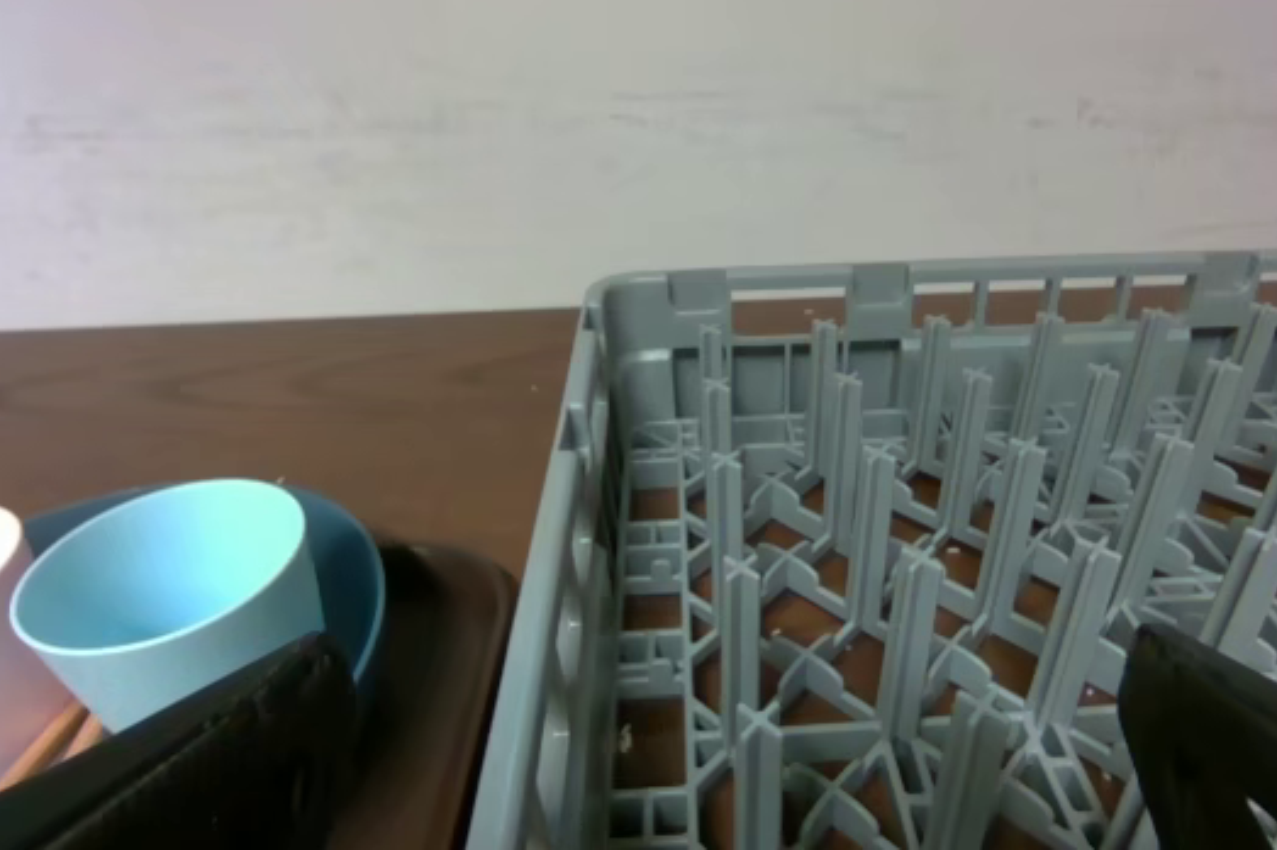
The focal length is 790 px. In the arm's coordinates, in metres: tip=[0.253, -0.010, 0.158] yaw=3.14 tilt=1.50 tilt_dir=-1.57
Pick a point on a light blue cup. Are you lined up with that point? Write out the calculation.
Light blue cup: at (171, 590)
Spot straight below the gripper: below the picture
Error right in the picture ≈ -0.192 m
Error up in the picture ≈ 0.137 m
Picture right, in the arm's axes = (cos(yaw), sin(yaw)) = (cos(3.14), sin(3.14)) = (-1.000, 0.002)
Picture up, in the arm's axes = (-sin(yaw), cos(yaw)) = (-0.002, -1.000)
Move = error right × picture right + error up × picture up = -0.192 × (-1.000, 0.002) + 0.137 × (-0.002, -1.000) = (0.192, -0.137) m
Target = tip + move = (0.253, -0.010) + (0.192, -0.137) = (0.445, -0.147) m
Distance to move = √(0.192² + (-0.137)²) = 0.236 m
Lined up (within 0.02 m)? 0.236 ≥ 0.02, so no
